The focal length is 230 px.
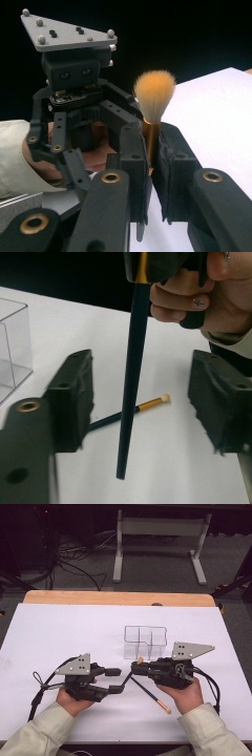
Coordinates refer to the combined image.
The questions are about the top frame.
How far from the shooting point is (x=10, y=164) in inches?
10.92

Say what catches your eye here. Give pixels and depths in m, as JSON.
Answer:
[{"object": "makeup brush", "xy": [154, 95], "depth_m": 0.084}]

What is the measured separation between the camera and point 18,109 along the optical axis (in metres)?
0.88

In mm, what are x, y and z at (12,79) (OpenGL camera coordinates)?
(-411, 169, -823)

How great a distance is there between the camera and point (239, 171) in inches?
11.70

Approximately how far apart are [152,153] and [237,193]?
38 millimetres

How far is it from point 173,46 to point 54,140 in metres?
0.95

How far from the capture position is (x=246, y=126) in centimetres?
37.6

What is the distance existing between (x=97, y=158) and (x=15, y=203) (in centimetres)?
119.8

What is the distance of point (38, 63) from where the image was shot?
2.733 feet

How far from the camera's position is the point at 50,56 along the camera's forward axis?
19.9 cm

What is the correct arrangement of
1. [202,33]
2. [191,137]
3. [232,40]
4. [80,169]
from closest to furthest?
[80,169] < [191,137] < [202,33] < [232,40]

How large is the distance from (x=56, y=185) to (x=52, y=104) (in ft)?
0.45

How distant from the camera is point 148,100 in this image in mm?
85

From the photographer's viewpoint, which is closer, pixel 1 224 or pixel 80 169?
pixel 80 169

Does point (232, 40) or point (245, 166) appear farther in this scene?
point (232, 40)

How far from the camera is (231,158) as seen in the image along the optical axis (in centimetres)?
32.1

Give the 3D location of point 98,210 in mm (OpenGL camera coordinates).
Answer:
(-7, -21, -56)
